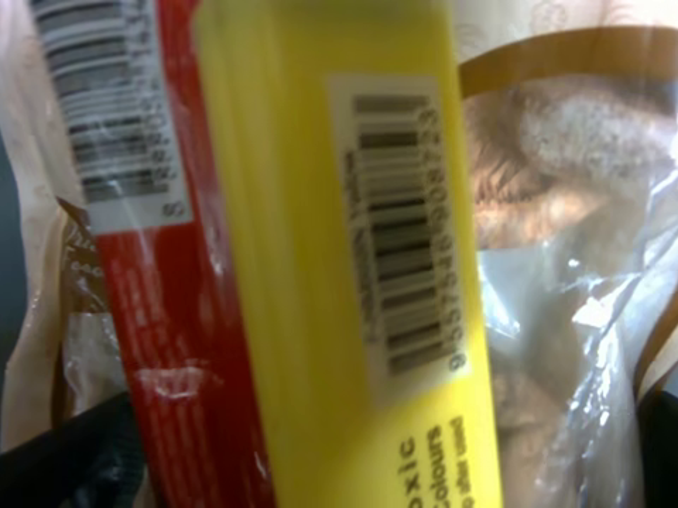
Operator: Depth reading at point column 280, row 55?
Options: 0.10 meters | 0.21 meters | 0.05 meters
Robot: 0.05 meters
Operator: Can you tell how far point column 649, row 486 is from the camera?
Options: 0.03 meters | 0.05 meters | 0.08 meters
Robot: 0.08 meters
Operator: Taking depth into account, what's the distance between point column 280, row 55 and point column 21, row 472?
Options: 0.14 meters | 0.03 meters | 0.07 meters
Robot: 0.07 meters
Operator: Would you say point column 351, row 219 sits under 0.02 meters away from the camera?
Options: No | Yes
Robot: No
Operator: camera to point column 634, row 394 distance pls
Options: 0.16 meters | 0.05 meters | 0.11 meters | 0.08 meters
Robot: 0.08 meters
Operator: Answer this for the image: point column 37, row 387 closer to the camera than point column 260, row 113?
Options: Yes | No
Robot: No
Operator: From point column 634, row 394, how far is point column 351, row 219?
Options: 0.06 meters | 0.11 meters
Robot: 0.06 meters
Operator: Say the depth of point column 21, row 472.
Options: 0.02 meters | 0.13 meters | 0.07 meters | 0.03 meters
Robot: 0.07 meters
